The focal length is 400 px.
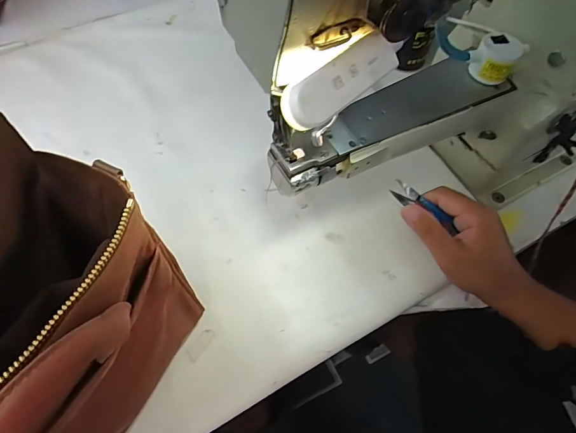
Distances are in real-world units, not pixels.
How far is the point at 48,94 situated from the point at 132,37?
0.152 metres

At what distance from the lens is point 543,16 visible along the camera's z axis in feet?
1.133

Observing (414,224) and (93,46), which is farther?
(93,46)

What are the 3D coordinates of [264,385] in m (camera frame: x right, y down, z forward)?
(-0.022, 0.156, 0.370)

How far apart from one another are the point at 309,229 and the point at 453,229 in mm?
152

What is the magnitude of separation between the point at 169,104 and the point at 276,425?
27.22 inches

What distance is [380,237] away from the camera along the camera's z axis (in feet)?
1.416

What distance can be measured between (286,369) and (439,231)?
0.194 m

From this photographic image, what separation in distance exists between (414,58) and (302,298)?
382 millimetres

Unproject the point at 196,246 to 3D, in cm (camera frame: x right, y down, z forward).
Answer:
(-10.0, 3.2, 43.9)

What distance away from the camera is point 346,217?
45.0 centimetres

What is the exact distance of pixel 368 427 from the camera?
1.031 m

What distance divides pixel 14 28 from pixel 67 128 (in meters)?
0.259

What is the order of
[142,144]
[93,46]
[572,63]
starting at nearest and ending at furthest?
[572,63] < [142,144] < [93,46]

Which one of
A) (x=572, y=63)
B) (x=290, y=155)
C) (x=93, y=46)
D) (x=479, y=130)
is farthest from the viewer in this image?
(x=93, y=46)

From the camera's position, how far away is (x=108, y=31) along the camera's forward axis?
0.615 metres

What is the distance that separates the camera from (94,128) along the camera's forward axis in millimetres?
511

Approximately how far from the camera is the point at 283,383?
369mm

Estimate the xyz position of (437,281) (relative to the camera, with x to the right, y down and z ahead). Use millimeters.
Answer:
(150, 65, 403)

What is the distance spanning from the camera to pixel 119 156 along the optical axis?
19.52 inches

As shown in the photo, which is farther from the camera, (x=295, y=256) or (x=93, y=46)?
(x=93, y=46)

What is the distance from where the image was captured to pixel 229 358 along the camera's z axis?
38.0 centimetres

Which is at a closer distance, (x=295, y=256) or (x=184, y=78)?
(x=295, y=256)
